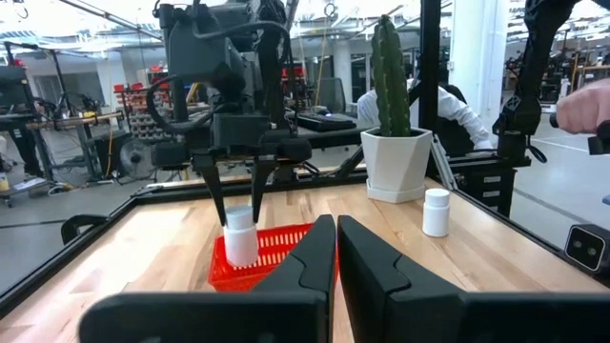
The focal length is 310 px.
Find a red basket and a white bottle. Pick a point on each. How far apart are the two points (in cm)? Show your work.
Red basket: at (276, 239), depth ≈ 43.2 cm
White bottle: at (240, 239), depth ≈ 35.7 cm
Offset across the image ≈ 3.8 cm
Depth offset = 43.2 - 35.7 = 7.5 cm
Straight-line distance = sqrt(offset across the image^2 + depth offset^2) = sqrt(3.8^2 + 7.5^2) = 8.4 cm
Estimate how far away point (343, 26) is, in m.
3.588
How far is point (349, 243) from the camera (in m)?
0.084
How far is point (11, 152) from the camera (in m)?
3.095
